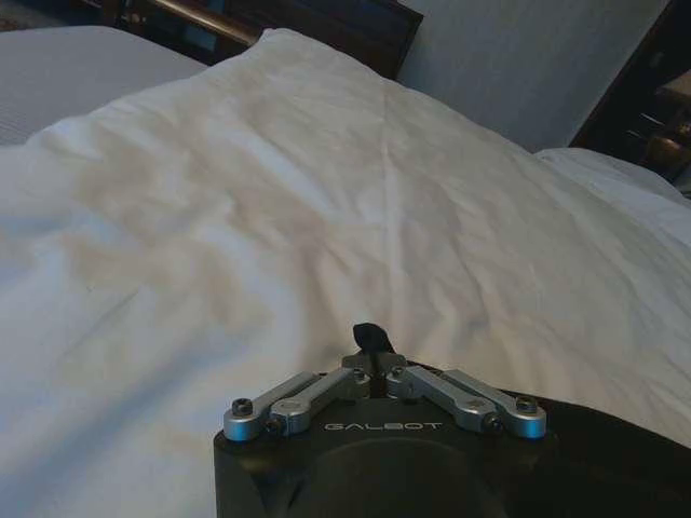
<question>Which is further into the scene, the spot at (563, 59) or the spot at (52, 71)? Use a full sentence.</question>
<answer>Out of the spot at (563, 59) and the spot at (52, 71), the one further from the camera is the spot at (563, 59).</answer>
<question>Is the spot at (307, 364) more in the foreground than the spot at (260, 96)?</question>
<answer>yes</answer>
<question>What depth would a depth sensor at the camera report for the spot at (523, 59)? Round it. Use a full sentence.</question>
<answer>Looking through the camera, the spot at (523, 59) is about 313 cm away.</answer>
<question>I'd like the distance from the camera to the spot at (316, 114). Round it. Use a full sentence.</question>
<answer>The range from the camera to the spot at (316, 114) is 62 cm.</answer>
